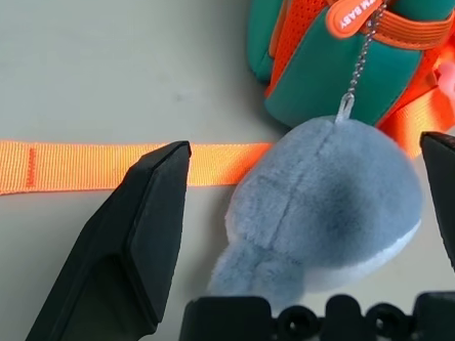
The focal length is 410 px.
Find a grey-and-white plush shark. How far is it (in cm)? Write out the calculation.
Location: (329, 196)
Opposite edges: (256, 165), (352, 280)
Size in pixels = sqrt((352 - 256)^2 + (280 - 165)^2) = 150 px
True size: about 6.4 cm
Depth = focal length * true size / size in pixels = 410 * 6.4 / 150 = 17.5 cm
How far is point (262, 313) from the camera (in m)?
0.07
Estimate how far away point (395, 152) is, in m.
0.19
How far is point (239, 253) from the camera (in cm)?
16.3
